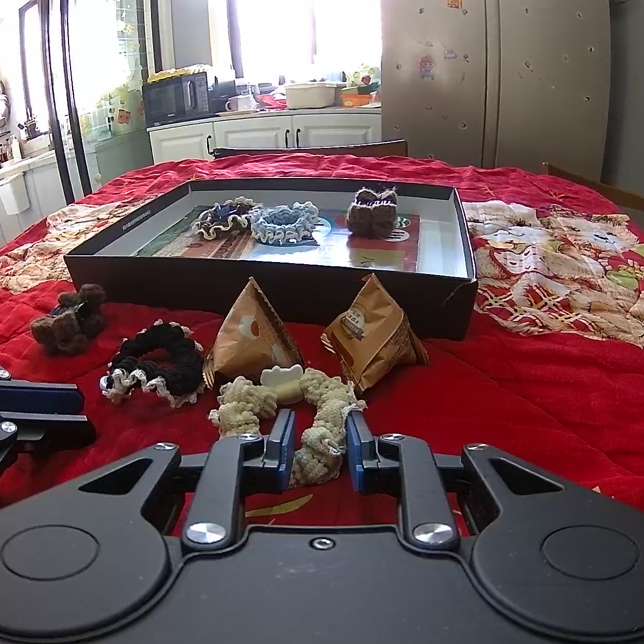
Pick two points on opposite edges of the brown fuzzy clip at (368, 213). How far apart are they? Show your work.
Real size ≈ 4.4 cm
Endpoints: (347, 213), (397, 213)
Size in pixels = 397 - 347 = 50 px
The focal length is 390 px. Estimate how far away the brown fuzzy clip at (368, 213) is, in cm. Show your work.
Distance from the camera = focal length · real size / size in pixels = 390 · 4.4 / 50 = 34.3 cm
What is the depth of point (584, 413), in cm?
16.6
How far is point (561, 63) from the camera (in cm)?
96.5
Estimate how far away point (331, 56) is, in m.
1.844
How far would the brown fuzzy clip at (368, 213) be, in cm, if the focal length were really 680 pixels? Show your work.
Distance from the camera = focal length · real size / size in pixels = 680 · 4.4 / 50 = 59.8 cm
